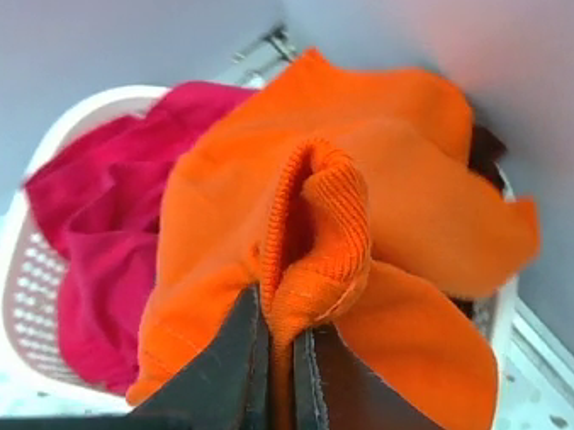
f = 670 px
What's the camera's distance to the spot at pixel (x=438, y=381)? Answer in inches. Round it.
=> 6 inches
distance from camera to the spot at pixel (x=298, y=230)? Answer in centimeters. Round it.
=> 12 centimeters
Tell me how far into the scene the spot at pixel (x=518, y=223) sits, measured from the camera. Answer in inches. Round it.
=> 16 inches
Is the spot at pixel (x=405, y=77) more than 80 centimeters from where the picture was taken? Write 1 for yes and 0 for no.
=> 0
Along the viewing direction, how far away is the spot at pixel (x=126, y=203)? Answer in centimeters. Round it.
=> 46 centimeters
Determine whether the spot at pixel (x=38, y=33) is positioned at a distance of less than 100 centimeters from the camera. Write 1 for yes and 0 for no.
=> 1
